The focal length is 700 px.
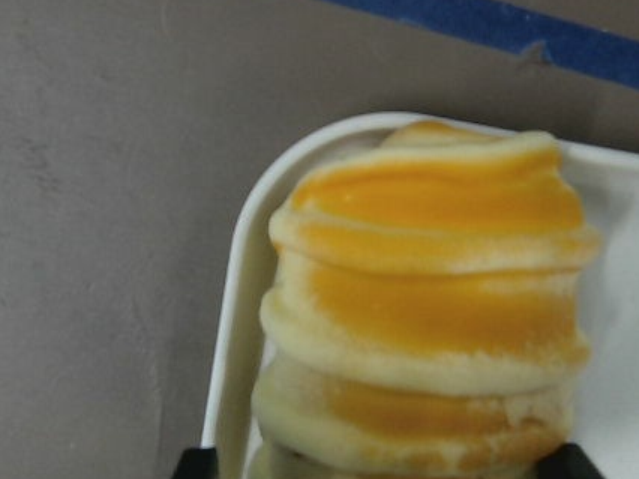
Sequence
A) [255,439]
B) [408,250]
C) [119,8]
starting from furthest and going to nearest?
[255,439] → [119,8] → [408,250]

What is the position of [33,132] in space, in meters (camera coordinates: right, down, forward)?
(-0.064, -0.024, 0.156)

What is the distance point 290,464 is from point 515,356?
4.7cm

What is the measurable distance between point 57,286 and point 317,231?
7.3 cm

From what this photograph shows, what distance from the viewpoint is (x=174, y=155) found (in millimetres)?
157

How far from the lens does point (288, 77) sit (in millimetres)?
153

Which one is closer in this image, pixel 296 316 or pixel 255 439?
pixel 296 316

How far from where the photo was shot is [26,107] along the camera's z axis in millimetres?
155

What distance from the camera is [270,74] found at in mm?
153

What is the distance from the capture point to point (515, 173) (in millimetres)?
125

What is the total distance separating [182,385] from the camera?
171 mm

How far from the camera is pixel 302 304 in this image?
0.131 meters

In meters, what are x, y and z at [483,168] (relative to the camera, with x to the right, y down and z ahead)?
(0.029, -0.013, 0.124)

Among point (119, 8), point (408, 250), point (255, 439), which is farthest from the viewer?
point (255, 439)

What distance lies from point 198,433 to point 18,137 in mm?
82

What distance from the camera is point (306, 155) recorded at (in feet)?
0.482

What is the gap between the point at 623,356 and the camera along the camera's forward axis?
6.58 inches

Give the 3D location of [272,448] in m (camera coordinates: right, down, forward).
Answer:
(-0.009, 0.041, 0.140)

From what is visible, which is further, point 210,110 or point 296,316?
point 210,110

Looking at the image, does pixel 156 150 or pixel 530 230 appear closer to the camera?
pixel 530 230

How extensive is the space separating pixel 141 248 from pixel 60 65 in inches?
1.74

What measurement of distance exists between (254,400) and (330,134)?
0.188ft

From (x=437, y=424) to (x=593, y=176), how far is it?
6.8cm
